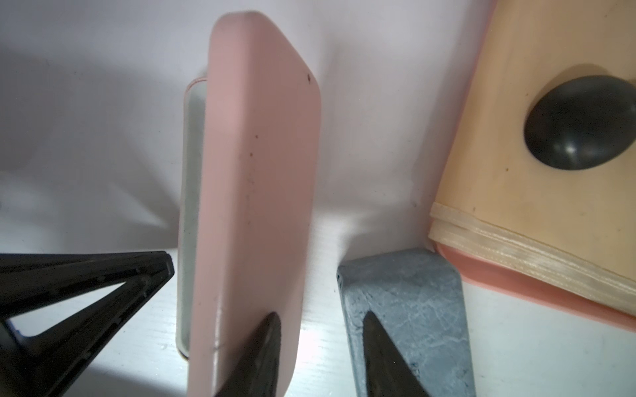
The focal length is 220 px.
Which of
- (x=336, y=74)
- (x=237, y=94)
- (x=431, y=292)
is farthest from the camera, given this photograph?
(x=336, y=74)

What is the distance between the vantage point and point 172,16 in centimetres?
13.9

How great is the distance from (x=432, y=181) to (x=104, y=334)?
0.647 feet

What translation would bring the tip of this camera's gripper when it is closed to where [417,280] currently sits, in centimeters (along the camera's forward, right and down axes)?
(2.5, 5.3, -0.9)

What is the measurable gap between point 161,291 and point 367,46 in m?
0.203

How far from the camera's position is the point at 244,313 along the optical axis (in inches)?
2.89

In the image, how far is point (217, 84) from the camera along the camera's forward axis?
2.63 inches

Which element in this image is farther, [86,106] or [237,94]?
[86,106]

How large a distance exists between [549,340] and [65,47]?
0.370 m

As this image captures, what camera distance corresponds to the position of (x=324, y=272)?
153 mm

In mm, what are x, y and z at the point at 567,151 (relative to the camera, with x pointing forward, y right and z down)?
(132, 148, -25)

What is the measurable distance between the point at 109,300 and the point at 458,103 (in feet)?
0.742

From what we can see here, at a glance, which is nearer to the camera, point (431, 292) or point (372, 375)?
point (372, 375)

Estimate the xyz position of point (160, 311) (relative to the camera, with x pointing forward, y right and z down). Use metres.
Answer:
(0.153, -0.108, 0.074)

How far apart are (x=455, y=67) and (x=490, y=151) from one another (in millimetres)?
55

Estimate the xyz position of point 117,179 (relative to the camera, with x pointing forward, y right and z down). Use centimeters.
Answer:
(14.5, -13.1, -1.1)

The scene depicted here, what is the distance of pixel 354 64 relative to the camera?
141 millimetres

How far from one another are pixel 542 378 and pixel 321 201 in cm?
19.7

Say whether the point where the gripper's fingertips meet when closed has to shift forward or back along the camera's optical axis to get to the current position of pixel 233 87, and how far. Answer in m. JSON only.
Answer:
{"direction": "back", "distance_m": 0.029}

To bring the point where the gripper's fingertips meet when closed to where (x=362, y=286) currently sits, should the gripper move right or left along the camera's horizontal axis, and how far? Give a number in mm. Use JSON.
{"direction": "right", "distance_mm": 24}

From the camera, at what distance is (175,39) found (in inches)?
5.49

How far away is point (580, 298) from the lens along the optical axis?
0.148 m

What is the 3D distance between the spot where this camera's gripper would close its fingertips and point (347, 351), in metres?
0.083

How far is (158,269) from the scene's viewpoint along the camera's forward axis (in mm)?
125

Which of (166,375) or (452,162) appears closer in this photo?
(452,162)

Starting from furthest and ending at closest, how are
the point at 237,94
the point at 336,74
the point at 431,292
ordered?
the point at 336,74 → the point at 431,292 → the point at 237,94

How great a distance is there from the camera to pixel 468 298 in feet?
0.505
